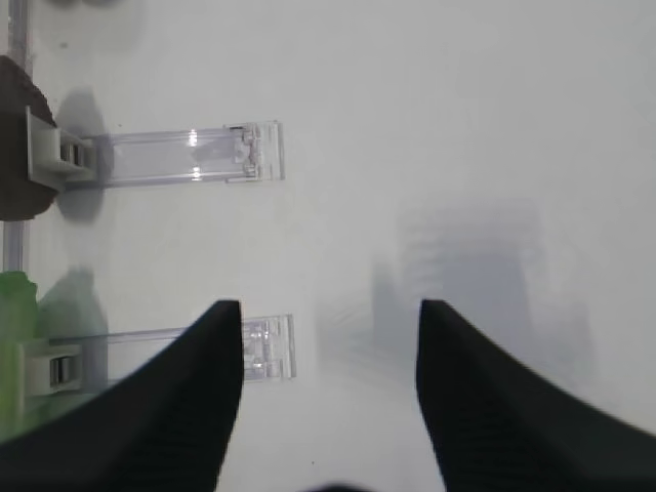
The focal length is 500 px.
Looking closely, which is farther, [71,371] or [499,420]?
[71,371]

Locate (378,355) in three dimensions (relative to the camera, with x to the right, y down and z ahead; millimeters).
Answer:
(30, 78, 312)

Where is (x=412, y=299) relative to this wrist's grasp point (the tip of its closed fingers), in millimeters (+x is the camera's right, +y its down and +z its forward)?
(52, 19, 194)

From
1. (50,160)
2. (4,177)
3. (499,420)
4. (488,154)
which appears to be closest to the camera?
(499,420)

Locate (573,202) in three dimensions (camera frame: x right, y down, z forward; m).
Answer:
(0.155, -0.018, 0.323)

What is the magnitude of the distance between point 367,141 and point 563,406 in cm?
26.7

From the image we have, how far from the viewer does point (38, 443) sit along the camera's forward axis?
0.062 meters

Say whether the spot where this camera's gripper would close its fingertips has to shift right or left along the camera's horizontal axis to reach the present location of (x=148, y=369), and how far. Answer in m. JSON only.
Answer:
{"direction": "left", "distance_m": 0.031}

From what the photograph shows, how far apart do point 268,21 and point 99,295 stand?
0.684 feet

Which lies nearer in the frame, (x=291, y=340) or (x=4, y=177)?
(x=4, y=177)

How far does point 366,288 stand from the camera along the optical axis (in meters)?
0.317

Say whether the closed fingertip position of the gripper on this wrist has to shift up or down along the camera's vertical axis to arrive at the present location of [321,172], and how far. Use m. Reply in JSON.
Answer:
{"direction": "up", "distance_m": 0.063}

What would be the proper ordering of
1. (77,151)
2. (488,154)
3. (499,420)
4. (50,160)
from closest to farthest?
1. (499,420)
2. (50,160)
3. (77,151)
4. (488,154)

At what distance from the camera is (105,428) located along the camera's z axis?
0.066 m

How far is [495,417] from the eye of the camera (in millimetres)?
73

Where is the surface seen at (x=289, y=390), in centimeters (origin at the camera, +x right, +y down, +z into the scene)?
(-2.5, 9.8, 30.9)

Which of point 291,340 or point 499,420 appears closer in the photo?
point 499,420

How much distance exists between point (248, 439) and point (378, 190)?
174 millimetres

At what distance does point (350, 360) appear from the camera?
0.311m

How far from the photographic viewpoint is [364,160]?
0.326m

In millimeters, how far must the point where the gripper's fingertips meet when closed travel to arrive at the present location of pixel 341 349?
196

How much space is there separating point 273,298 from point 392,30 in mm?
194

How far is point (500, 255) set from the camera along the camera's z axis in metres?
0.319

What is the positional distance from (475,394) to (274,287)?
9.51 inches

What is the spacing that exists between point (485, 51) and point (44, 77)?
0.291 metres

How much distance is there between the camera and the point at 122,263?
318 millimetres

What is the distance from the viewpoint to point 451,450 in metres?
0.096
